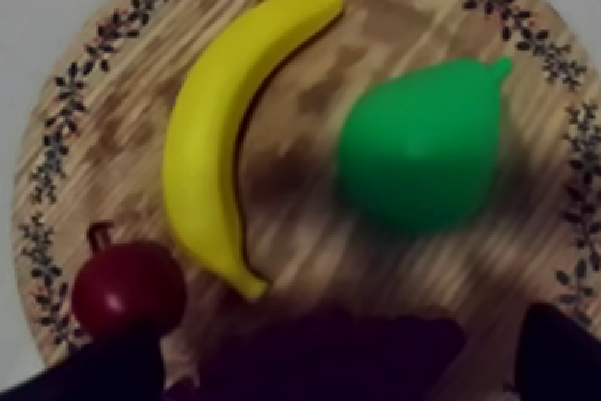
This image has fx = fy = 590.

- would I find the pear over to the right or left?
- right
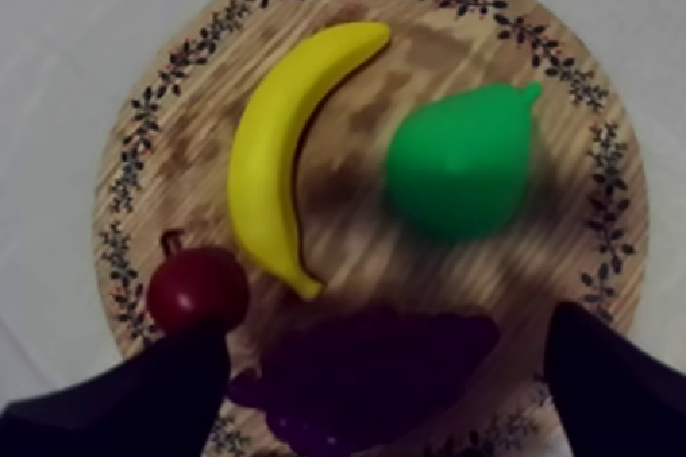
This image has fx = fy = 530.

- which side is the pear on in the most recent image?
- right
